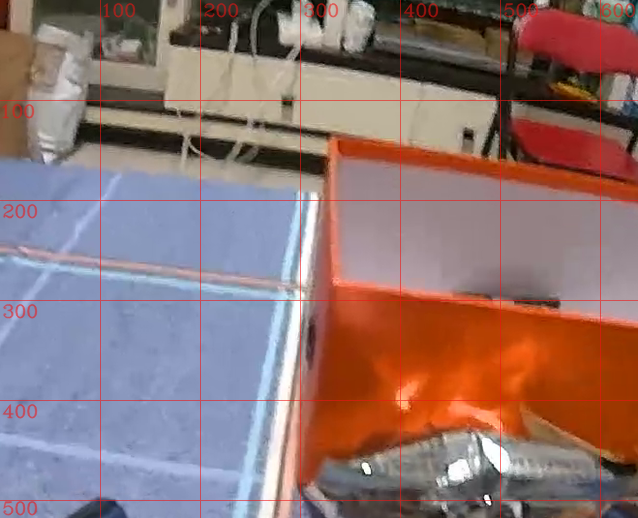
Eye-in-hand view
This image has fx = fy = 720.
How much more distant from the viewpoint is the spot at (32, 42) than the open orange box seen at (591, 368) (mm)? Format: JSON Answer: {"value_mm": 1180}
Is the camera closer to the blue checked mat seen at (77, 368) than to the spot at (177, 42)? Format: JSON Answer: {"value": true}
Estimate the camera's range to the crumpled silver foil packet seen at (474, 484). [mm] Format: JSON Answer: {"value_mm": 200}
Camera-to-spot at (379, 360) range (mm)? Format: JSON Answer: {"value_mm": 271}
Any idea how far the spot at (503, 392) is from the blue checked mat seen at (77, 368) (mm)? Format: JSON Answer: {"value_mm": 207}
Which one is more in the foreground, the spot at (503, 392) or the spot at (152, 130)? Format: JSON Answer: {"value": "spot at (503, 392)"}
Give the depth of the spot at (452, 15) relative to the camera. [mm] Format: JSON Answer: {"value_mm": 1574}
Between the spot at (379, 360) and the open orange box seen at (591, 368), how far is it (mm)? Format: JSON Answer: {"value_mm": 83}
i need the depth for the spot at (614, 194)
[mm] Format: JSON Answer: {"value_mm": 402}
